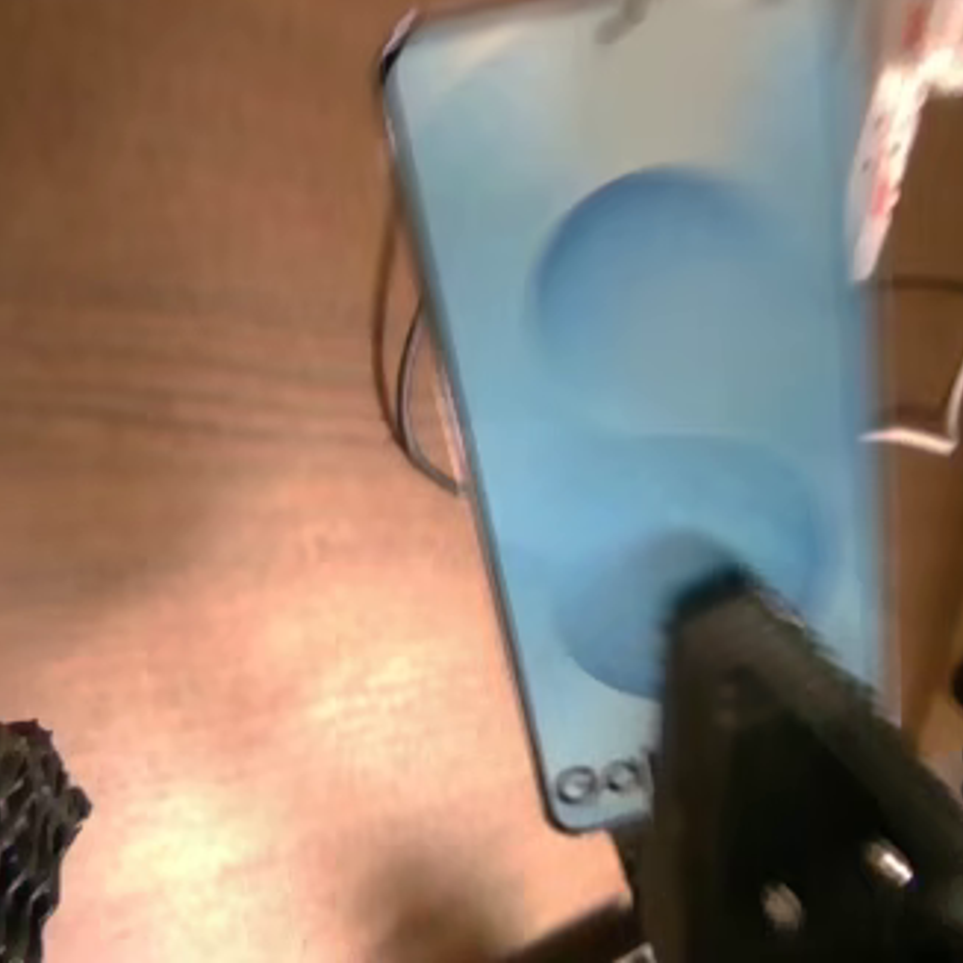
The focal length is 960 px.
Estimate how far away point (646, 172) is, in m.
0.136
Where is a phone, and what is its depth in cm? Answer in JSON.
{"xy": [625, 110], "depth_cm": 13.3}
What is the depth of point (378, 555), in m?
0.382
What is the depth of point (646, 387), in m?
0.150
